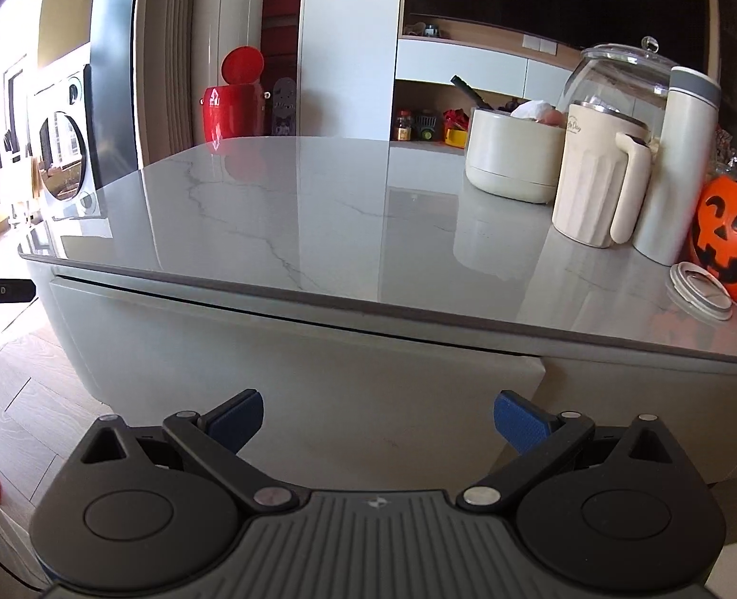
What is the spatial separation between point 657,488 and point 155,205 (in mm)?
515

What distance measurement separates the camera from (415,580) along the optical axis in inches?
1.46

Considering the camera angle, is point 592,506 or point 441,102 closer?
point 592,506

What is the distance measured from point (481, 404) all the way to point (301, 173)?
40.3cm

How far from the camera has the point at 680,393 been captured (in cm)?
21.5

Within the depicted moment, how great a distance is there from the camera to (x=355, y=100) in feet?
5.020

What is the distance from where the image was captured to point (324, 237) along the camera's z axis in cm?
31.6

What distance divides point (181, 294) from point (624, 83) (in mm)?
604

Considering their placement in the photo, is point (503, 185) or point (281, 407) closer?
point (281, 407)

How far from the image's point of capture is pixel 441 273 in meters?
0.268

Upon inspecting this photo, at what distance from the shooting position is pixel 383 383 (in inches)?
9.60

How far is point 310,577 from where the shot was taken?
37 mm

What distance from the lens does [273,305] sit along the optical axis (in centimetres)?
23.6

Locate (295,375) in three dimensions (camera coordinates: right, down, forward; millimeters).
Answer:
(-54, 56, 253)

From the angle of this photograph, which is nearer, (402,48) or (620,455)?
(620,455)

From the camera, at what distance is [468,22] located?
136.8cm

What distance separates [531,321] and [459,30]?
1.877 metres

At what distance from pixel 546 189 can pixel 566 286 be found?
0.196 meters

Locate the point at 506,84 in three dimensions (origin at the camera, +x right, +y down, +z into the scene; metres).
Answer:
(0.676, -1.084, 1.445)

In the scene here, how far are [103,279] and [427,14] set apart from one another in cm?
183.5

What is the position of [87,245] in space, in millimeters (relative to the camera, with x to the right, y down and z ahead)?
(-320, -66, 308)

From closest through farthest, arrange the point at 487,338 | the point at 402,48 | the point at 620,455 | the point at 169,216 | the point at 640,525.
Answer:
the point at 640,525 < the point at 620,455 < the point at 487,338 < the point at 169,216 < the point at 402,48

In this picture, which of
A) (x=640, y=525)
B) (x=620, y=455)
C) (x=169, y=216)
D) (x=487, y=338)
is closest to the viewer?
(x=640, y=525)
